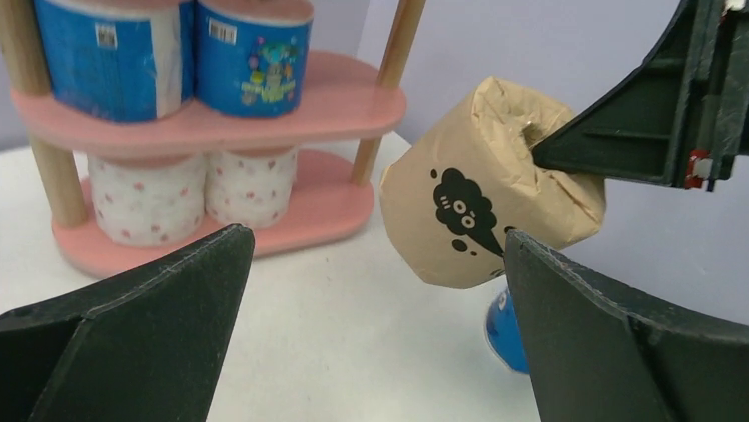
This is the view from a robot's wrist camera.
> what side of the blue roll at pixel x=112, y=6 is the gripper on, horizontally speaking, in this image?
Right.
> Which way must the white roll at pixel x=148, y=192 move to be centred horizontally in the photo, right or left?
Right.
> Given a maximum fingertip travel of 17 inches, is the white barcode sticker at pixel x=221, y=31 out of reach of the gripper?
No.
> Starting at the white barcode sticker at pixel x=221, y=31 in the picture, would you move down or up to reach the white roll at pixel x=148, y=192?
Down.
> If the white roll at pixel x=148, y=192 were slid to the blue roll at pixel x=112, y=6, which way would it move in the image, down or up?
Up.
